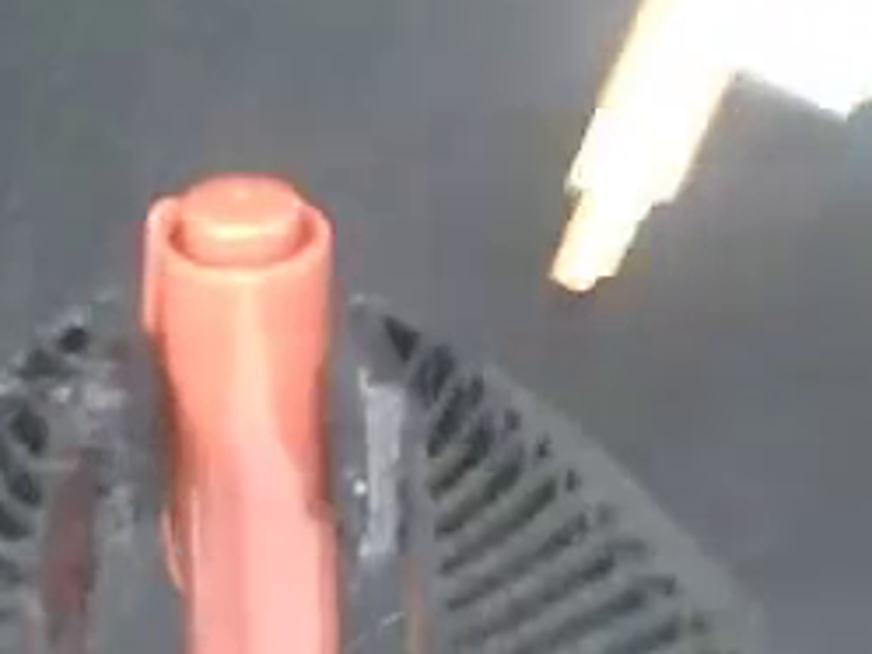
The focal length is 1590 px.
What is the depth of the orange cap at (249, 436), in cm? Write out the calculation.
True size ≈ 1.1 cm
Endpoints: (172, 438), (319, 435)
Apparent size = √((319 - 172)² + (438 - 435)²) = 147 px
Depth = focal length × true size / apparent size = 1590 × 1.1 / 147 = 11.9 cm
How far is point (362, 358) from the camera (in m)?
0.121
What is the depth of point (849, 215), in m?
0.199
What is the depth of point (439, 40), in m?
0.186
